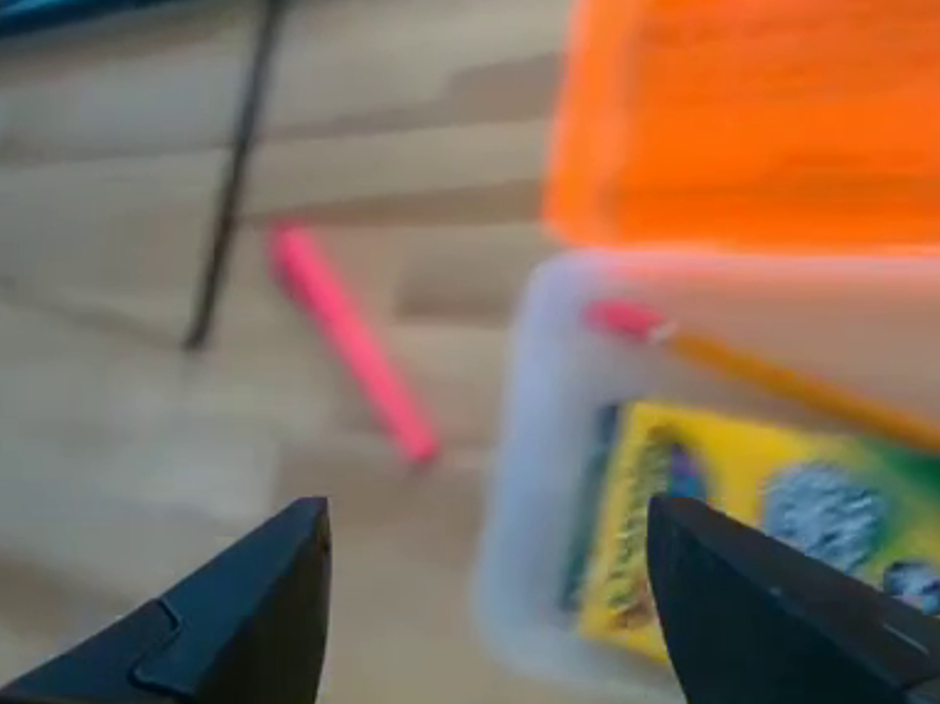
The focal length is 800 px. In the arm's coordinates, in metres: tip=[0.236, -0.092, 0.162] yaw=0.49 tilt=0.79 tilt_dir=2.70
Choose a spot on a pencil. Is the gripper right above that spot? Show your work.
Pencil: at (616, 316)
Spot straight below the gripper: (747, 569)
Gap right in the picture ≈ -0.035 m
Gap up in the picture ≈ 0.089 m
Picture right, in the arm's axes = (cos(yaw), sin(yaw)) = (cos(0.49), sin(0.49)) = (0.882, 0.471)
Picture up, in the arm's axes = (-sin(yaw), cos(yaw)) = (-0.471, 0.882)
Move = gap right × picture right + gap up × picture up = -0.035 × (0.882, 0.471) + 0.089 × (-0.471, 0.882) = (-0.073, 0.062) m
Target = tip + move = (0.236, -0.092) + (-0.073, 0.062) = (0.163, -0.030) m
Distance to move = √((-0.073)² + 0.062²) = 0.096 m
Lined up (within 0.02 m)? 0.096 ≥ 0.02, so no
